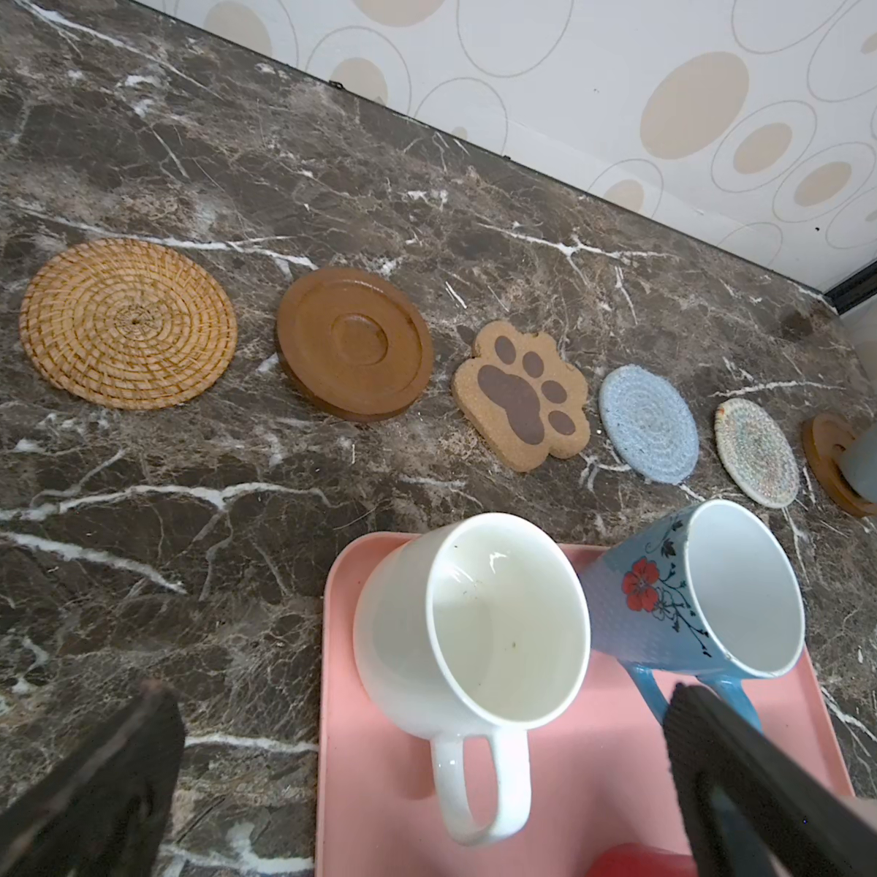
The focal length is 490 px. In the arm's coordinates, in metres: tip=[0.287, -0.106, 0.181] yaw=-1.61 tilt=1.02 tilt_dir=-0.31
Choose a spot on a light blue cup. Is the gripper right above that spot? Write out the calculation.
Light blue cup: pixel (696, 607)
Where the gripper would land: (276, 728)
Error right in the picture ~ 0.166 m
Error up in the picture ~ 0.043 m
Picture right, in the arm's axes = (cos(yaw), sin(yaw)) = (cos(-1.61), sin(-1.61)) = (-0.039, -0.999)
Picture up, in the arm's axes = (-sin(yaw), cos(yaw)) = (0.999, -0.039)
Move = error right * picture right + error up * picture up = 0.166 * (-0.039, -0.999) + 0.043 * (0.999, -0.039) = (0.036, -0.168) m
Target = tip + move = (0.287, -0.106) + (0.036, -0.168) = (0.323, -0.274) m
Length of the move = sqrt(0.036**2 + (-0.168)**2) = 0.172 m
Lined up (within 0.02 m)? 0.172 >= 0.02, so no
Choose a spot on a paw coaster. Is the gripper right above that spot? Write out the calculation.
Paw coaster: pixel (520, 394)
Where the gripper would land: (276, 728)
Error right in the picture ~ 0.153 m
Error up in the picture ~ 0.206 m
Picture right, in the arm's axes = (cos(yaw), sin(yaw)) = (cos(-1.61), sin(-1.61)) = (-0.039, -0.999)
Picture up, in the arm's axes = (-sin(yaw), cos(yaw)) = (0.999, -0.039)
Move = error right * picture right + error up * picture up = 0.153 * (-0.039, -0.999) + 0.206 * (0.999, -0.039) = (0.200, -0.161) m
Target = tip + move = (0.287, -0.106) + (0.200, -0.161) = (0.487, -0.267) m
Length of the move = sqrt(0.200**2 + (-0.161)**2) = 0.257 m
Lined up (within 0.02 m)? 0.257 >= 0.02, so no
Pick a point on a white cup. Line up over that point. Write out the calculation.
White cup: pixel (471, 628)
Where the gripper would land: (276, 728)
Error right in the picture ~ 0.104 m
Error up in the picture ~ 0.046 m
Picture right, in the arm's axes = (cos(yaw), sin(yaw)) = (cos(-1.61), sin(-1.61)) = (-0.039, -0.999)
Picture up, in the arm's axes = (-sin(yaw), cos(yaw)) = (0.999, -0.039)
Move = error right * picture right + error up * picture up = 0.104 * (-0.039, -0.999) + 0.046 * (0.999, -0.039) = (0.042, -0.106) m
Target = tip + move = (0.287, -0.106) + (0.042, -0.106) = (0.329, -0.212) m
Length of the move = sqrt(0.042**2 + (-0.106)**2) = 0.114 m
Lined up to begin with (within 0.02 m)? 0.114 >= 0.02, so no
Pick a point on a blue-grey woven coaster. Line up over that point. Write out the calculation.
Blue-grey woven coaster: pixel (647, 418)
Where the gripper would land: (276, 728)
Error right in the picture ~ 0.284 m
Error up in the picture ~ 0.216 m
Picture right, in the arm's axes = (cos(yaw), sin(yaw)) = (cos(-1.61), sin(-1.61)) = (-0.039, -0.999)
Picture up, in the arm's axes = (-sin(yaw), cos(yaw)) = (0.999, -0.039)
Move = error right * picture right + error up * picture up = 0.284 * (-0.039, -0.999) + 0.216 * (0.999, -0.039) = (0.205, -0.292) m
Target = tip + move = (0.287, -0.106) + (0.205, -0.292) = (0.492, -0.398) m
Length of the move = sqrt(0.205**2 + (-0.292)**2) = 0.357 m
Lined up to begin with (within 0.02 m)? 0.357 >= 0.02, so no
